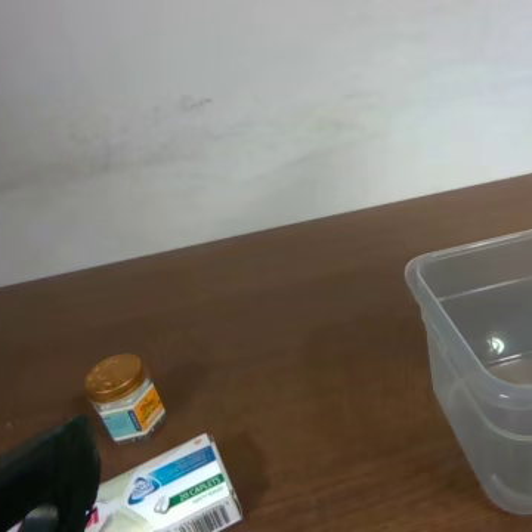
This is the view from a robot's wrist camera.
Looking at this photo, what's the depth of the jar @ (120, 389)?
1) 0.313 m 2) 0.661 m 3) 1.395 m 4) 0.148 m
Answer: 1)
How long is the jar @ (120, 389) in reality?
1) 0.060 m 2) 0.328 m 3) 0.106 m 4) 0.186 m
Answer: 1)
